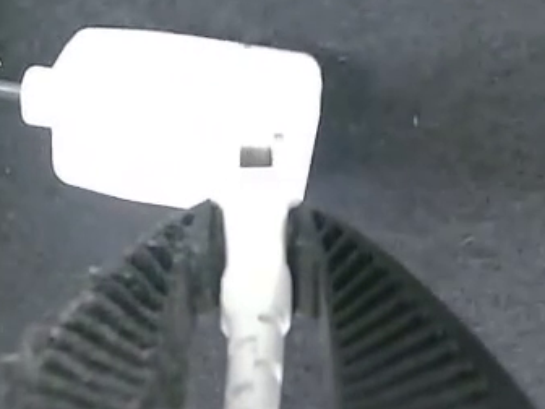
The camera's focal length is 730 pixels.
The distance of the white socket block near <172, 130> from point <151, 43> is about 0.7 in.
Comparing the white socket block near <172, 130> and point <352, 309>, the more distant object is the white socket block near <172, 130>.
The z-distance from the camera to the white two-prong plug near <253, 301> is 4.9 in.
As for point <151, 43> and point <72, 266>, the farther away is point <72, 266>.
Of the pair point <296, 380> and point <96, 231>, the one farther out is point <296, 380>.
